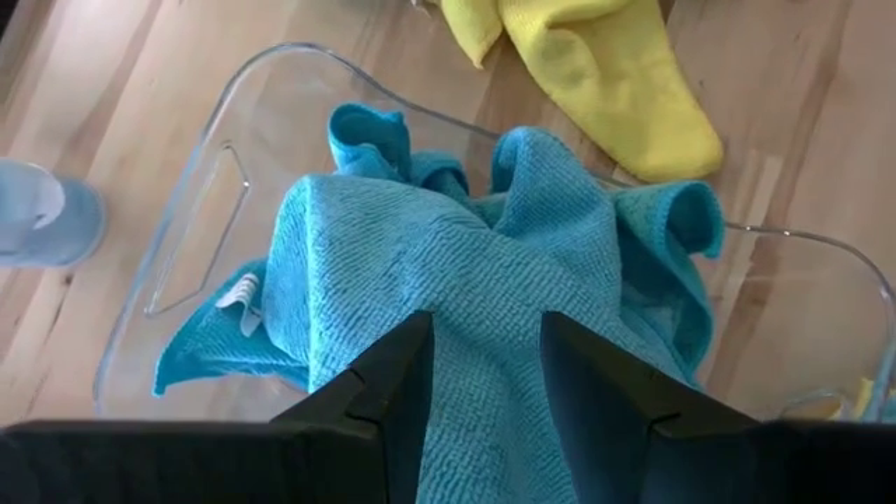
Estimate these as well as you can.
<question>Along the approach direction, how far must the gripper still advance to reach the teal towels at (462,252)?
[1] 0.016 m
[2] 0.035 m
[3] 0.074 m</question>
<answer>[2] 0.035 m</answer>
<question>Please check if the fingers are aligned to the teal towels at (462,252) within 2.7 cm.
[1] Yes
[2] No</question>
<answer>[1] Yes</answer>
